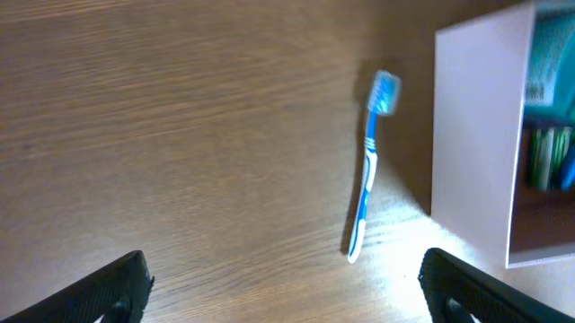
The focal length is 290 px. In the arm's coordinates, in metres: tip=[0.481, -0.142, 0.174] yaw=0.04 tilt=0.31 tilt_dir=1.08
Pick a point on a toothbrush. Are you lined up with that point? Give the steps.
Toothbrush: pixel (386, 88)
Where the gripper would land: (256, 161)
Offset right in the image ≈ 0.116 m
Offset up in the image ≈ 0.067 m
Image right, in the arm's axes = (cos(yaw), sin(yaw)) = (cos(0.04), sin(0.04)) = (0.999, 0.040)
Image up, in the arm's axes = (-sin(yaw), cos(yaw)) = (-0.040, 0.999)
Move = offset right × image right + offset up × image up = 0.116 × (0.999, 0.040) + 0.067 × (-0.040, 0.999) = (0.113, 0.072) m
New position = tip + move = (0.481, -0.142) + (0.113, 0.072) = (0.594, -0.070) m
Length of the move = √(0.113² + 0.072²) = 0.134 m
Lined up (within 0.02 m)? 0.134 ≥ 0.02, so no
